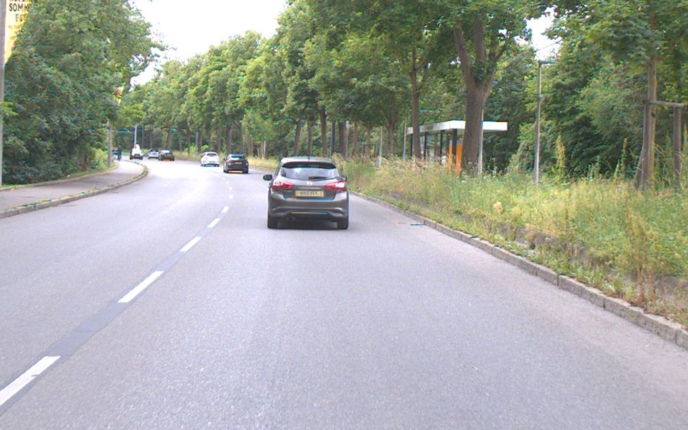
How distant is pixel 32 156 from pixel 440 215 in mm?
22622

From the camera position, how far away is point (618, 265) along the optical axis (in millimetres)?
12060

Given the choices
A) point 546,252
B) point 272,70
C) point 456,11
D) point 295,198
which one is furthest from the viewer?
point 272,70

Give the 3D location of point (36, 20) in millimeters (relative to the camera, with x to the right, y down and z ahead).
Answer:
(-12246, -7412, 41278)

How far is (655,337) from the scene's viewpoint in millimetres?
9201

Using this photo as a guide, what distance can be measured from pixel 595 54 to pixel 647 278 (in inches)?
159

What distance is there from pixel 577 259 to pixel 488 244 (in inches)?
157

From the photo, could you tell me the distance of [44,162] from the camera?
4226 centimetres

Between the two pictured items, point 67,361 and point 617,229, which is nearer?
point 67,361

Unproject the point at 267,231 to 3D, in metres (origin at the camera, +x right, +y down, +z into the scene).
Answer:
(-1.59, 0.32, 21.61)

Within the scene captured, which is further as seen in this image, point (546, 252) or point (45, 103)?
point (45, 103)

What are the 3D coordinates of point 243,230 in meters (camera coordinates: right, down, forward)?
(-2.08, 0.30, 21.59)

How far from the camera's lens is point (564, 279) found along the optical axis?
1291 centimetres

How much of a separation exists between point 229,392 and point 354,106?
126 ft

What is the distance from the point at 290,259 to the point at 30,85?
26.9 m

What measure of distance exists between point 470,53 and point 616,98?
26551 mm

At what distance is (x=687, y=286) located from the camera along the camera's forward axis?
9819mm

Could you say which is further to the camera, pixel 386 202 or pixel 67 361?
pixel 386 202

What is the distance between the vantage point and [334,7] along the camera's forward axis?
2677cm

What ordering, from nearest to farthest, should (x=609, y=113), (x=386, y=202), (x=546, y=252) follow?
(x=546, y=252) → (x=386, y=202) → (x=609, y=113)

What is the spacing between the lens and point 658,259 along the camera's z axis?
10793 millimetres

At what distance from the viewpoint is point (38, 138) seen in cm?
3901

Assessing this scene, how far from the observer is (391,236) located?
2103 cm
